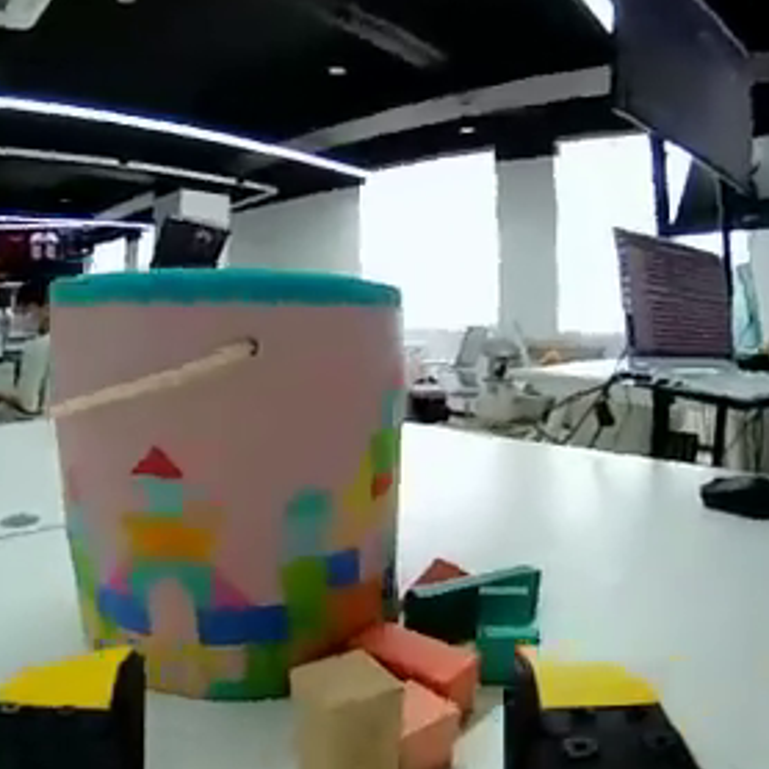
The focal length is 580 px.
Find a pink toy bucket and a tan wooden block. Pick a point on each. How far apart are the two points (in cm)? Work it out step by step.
Pink toy bucket: pixel (225, 479), depth ≈ 23.7 cm
Tan wooden block: pixel (347, 734), depth ≈ 16.9 cm
Difference across the image ≈ 9.1 cm
Depth difference = 23.7 - 16.9 = 6.8 cm
Straight-line distance = √(difference across the image² + depth difference²) = √(9.1² + 6.8²) = 11.4 cm
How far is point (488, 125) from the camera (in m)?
4.66
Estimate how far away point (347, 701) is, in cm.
17.0
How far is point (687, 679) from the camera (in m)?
0.24
